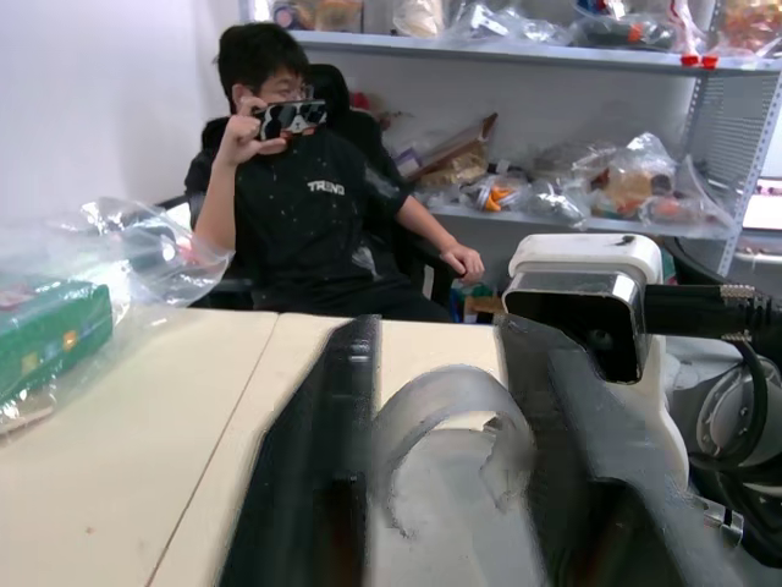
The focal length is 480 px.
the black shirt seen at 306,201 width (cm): 36.1
